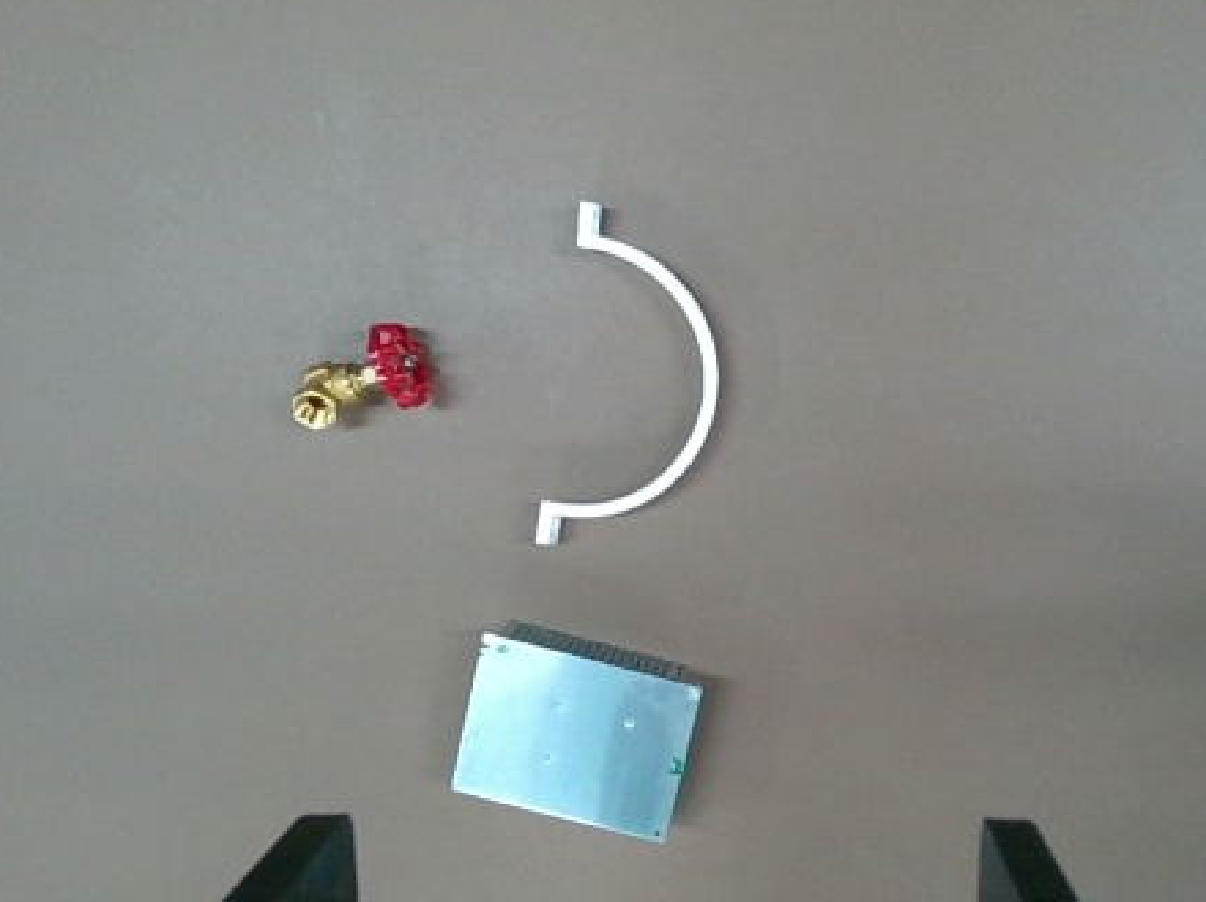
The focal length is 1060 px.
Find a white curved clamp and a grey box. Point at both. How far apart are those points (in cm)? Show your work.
White curved clamp: at (594, 239), depth: about 59.8 cm
Grey box: at (575, 725), depth: about 61.4 cm
Gap across the image: about 27.9 cm
Depth gap = 61.4 - 59.8 = 1.6 cm
Total distance = sqrt(gap across the image^2 + depth gap^2) = sqrt(27.9^2 + 1.6^2) = 27.9 cm
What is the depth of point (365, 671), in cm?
65.3
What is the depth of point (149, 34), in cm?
61.3
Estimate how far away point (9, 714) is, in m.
0.664
